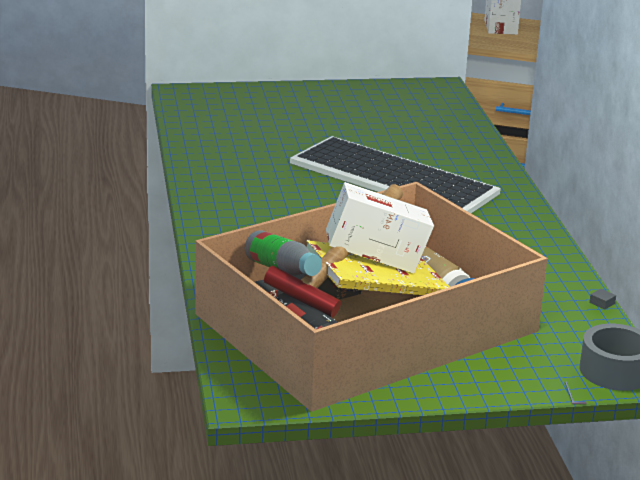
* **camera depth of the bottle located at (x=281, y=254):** 2.00 m
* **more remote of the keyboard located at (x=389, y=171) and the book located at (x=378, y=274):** the keyboard
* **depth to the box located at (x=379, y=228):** 2.04 m
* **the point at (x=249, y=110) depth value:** 2.83 m
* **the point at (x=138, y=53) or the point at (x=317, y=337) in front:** the point at (x=317, y=337)
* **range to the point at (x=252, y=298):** 1.96 m
